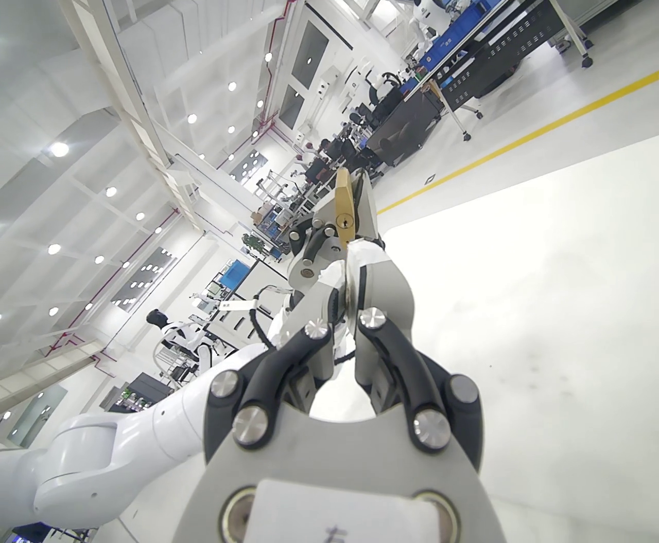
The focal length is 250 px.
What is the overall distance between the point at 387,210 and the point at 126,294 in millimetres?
6025

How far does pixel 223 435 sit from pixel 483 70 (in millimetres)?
3005

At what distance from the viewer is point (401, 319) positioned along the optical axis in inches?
3.90

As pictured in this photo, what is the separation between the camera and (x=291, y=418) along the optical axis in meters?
0.063

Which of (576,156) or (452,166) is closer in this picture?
(576,156)

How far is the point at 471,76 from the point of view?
2.147 meters

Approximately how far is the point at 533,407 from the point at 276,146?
22.346ft

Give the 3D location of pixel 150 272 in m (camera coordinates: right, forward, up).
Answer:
(-4.184, 5.583, -0.244)

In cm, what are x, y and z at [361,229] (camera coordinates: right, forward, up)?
(2.3, 18.1, 2.4)

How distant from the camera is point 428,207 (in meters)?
2.234

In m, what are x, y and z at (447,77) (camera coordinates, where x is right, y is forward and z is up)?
(1.110, 2.252, 1.754)

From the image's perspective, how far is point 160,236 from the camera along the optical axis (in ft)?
18.599

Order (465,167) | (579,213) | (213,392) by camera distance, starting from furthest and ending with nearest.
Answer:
(465,167), (579,213), (213,392)

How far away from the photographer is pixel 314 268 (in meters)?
0.214

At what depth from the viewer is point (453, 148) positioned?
103.54 inches

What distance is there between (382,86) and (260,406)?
4442 mm

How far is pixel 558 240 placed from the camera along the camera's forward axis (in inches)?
11.93

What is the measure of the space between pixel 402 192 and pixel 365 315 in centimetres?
321.6

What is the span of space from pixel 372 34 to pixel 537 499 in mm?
5507

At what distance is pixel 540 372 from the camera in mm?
235

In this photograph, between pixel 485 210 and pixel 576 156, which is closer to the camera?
pixel 485 210

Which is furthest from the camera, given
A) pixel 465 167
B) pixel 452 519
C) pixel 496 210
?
pixel 465 167

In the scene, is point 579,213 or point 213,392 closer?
point 213,392
